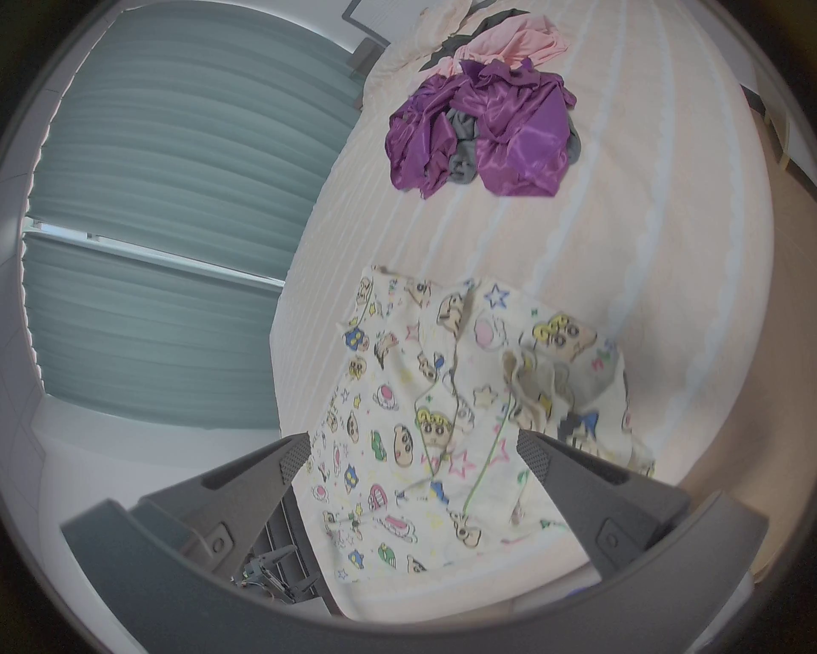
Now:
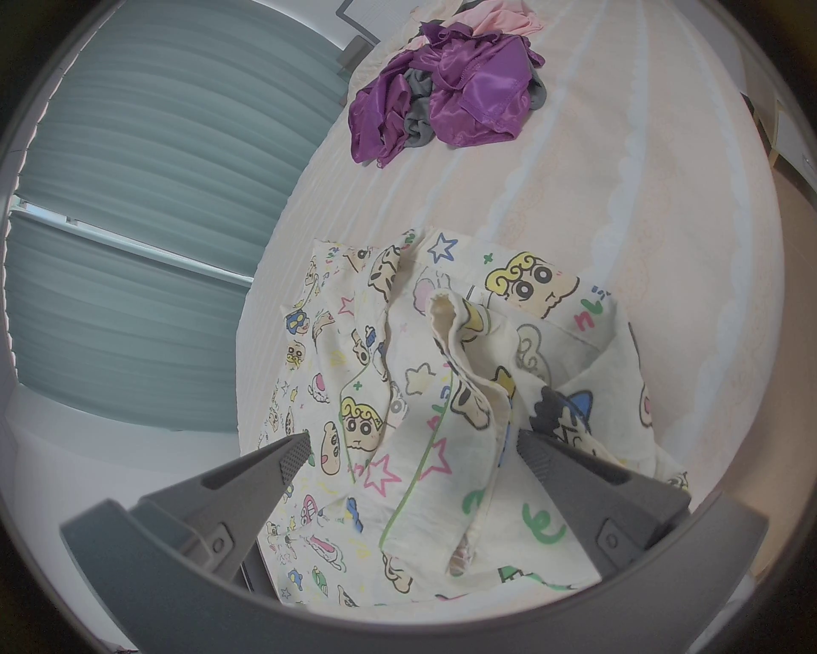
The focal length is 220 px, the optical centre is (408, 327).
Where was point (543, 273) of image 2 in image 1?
[573, 330]
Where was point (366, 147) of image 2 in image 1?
[409, 177]
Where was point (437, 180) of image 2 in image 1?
[485, 226]
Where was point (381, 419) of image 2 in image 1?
[450, 423]
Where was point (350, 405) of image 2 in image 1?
[425, 414]
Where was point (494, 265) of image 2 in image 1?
[538, 319]
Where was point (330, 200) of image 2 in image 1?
[370, 220]
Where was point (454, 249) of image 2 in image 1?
[506, 299]
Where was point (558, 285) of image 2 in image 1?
[583, 338]
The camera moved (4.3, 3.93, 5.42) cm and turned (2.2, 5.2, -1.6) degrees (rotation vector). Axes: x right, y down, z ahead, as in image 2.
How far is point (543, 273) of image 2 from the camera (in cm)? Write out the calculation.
Match in image 1: (573, 330)
Lens distortion: too large to triangulate
Estimated depth ≈ 10.2 cm
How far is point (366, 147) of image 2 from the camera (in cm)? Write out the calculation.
Match in image 1: (409, 177)
Lens distortion: too large to triangulate
Estimated depth ≈ 27.6 cm
